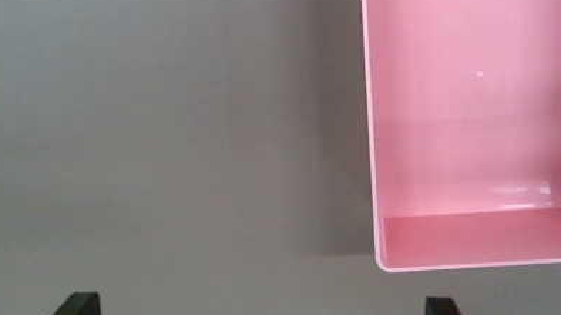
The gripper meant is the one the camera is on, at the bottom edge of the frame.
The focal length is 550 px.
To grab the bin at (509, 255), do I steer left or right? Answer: Right.
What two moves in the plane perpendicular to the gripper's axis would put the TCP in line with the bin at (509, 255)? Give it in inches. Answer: Right: 8.0 in, down: 4.6 in.
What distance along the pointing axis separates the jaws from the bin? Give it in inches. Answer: ~13.0 in.
